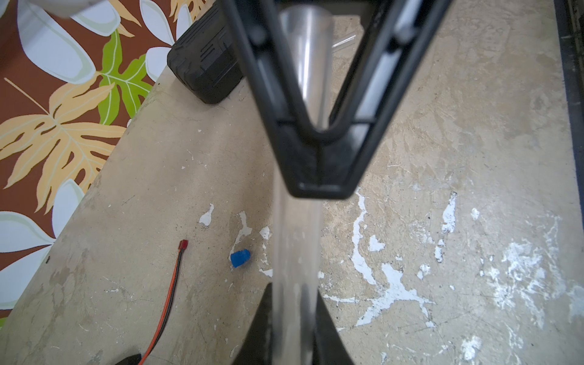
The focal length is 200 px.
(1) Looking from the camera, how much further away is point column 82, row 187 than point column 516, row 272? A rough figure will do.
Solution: About 26 centimetres.
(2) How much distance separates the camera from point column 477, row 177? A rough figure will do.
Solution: About 21 centimetres.
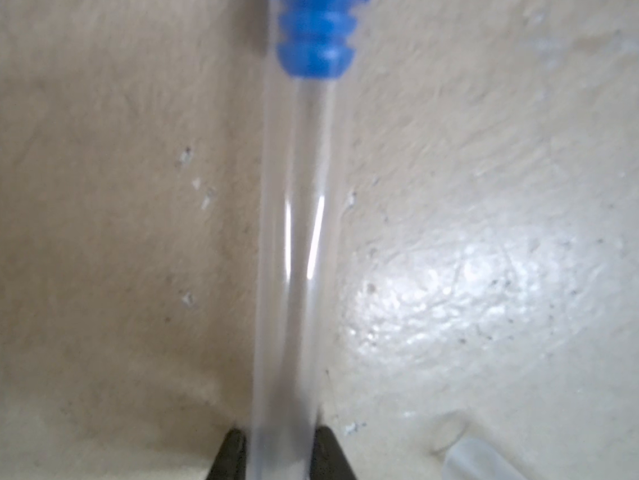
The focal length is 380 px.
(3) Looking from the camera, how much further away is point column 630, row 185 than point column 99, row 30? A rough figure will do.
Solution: About 3 centimetres.
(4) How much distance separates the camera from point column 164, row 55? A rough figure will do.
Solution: About 6 centimetres.
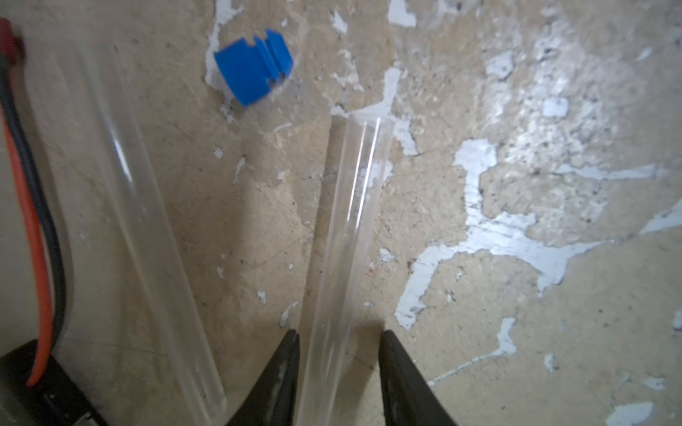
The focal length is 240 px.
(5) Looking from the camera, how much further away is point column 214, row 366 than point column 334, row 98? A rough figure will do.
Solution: About 3 centimetres.
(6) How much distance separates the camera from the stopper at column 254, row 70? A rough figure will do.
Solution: About 7 centimetres.
